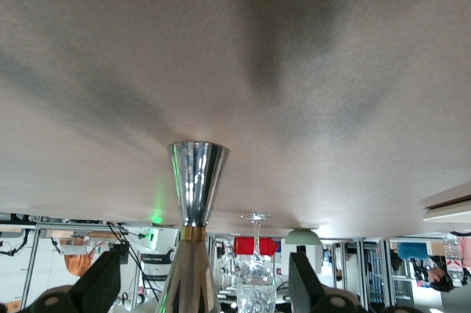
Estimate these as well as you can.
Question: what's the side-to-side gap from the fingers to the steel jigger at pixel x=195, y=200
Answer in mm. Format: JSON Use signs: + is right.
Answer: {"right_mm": -6}

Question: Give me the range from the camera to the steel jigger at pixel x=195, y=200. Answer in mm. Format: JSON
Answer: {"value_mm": 181}

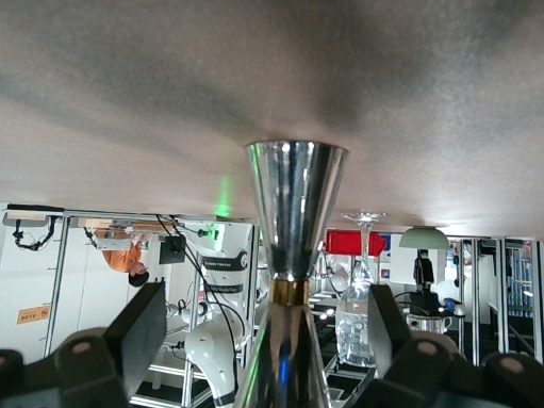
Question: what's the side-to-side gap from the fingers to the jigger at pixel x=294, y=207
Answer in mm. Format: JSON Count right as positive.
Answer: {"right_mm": 11}

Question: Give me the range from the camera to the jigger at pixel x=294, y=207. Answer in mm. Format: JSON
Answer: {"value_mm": 146}

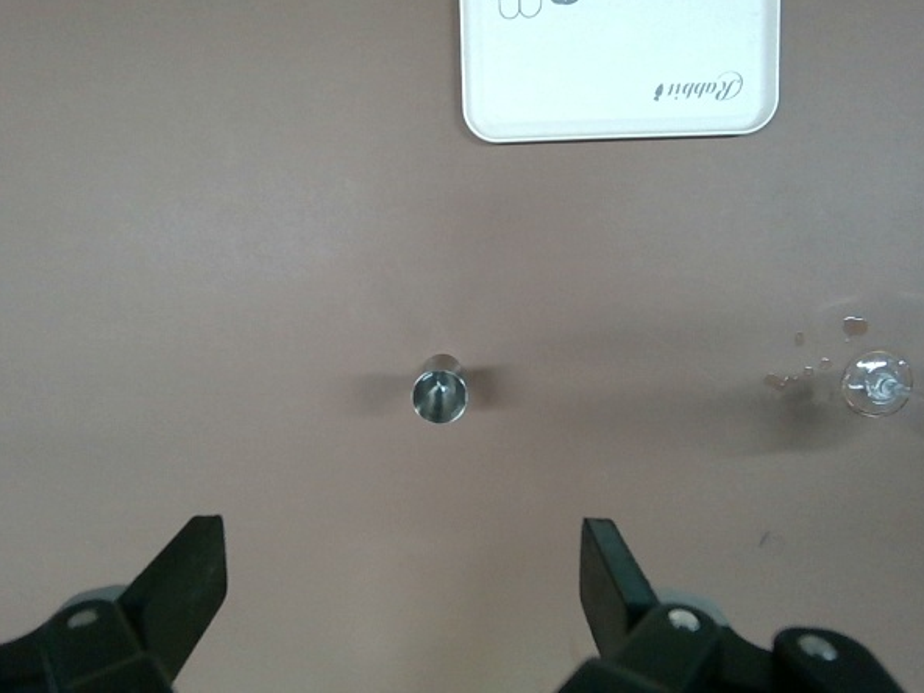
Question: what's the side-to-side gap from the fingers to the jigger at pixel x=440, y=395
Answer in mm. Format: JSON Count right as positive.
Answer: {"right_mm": 10}

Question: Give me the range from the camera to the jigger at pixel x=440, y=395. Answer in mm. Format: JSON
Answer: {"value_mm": 519}

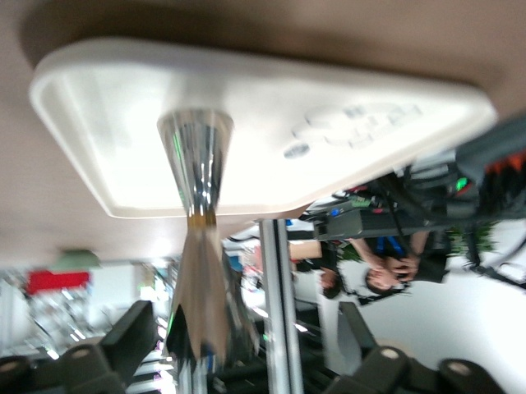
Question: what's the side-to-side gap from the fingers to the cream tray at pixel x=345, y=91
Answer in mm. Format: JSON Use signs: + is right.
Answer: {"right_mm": 48}

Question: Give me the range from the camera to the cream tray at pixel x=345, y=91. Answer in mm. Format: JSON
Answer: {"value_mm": 149}

